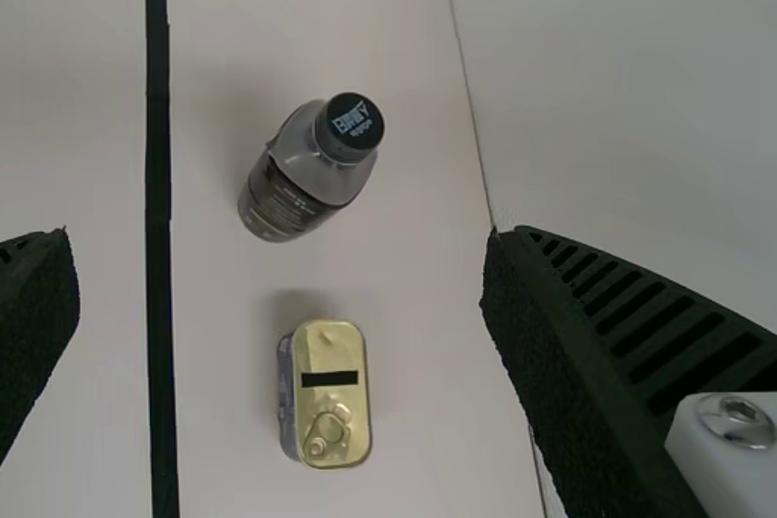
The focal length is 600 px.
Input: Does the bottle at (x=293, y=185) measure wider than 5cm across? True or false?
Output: true
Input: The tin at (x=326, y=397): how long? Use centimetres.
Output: 9.9cm
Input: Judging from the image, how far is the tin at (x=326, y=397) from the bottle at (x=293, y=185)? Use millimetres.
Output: 152mm
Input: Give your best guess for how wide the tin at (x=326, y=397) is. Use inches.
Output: 2.5in
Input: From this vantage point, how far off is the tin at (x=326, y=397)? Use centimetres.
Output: 41.6cm
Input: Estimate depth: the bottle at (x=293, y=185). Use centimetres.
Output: 38.2cm
